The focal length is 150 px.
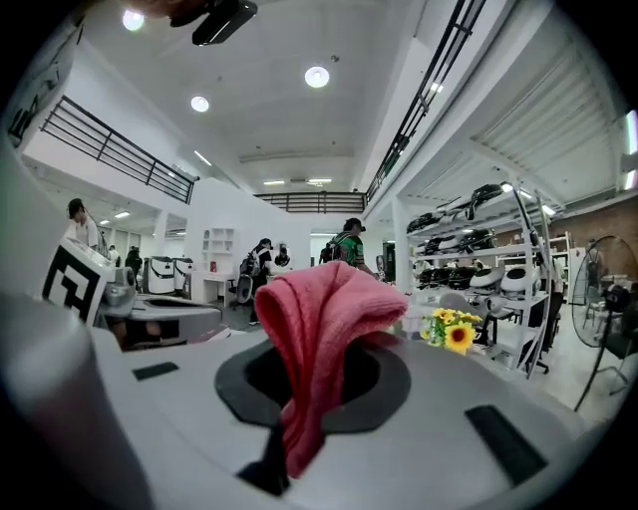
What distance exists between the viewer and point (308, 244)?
3600mm

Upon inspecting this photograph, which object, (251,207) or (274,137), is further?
(274,137)

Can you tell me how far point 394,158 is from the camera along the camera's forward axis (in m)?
2.773

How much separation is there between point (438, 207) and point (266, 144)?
5.457 metres

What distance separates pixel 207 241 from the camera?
323.0 centimetres

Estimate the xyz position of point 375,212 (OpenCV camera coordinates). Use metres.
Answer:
(1.513, -0.979, 3.815)

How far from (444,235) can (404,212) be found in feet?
3.388

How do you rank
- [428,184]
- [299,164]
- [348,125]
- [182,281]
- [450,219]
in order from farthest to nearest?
1. [299,164]
2. [348,125]
3. [182,281]
4. [428,184]
5. [450,219]

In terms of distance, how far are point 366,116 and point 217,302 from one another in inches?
239.85

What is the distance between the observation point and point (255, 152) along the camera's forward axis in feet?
15.924

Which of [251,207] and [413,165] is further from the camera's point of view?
[251,207]

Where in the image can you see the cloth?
[319, 340]

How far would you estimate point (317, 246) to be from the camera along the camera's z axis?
479.4 centimetres

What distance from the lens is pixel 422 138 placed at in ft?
4.826

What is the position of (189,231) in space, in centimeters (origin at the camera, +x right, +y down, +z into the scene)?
(-335.1, -45.6, 317.7)

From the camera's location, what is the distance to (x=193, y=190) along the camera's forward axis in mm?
3324

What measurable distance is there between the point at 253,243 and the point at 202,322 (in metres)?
3.570

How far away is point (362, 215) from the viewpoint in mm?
4841
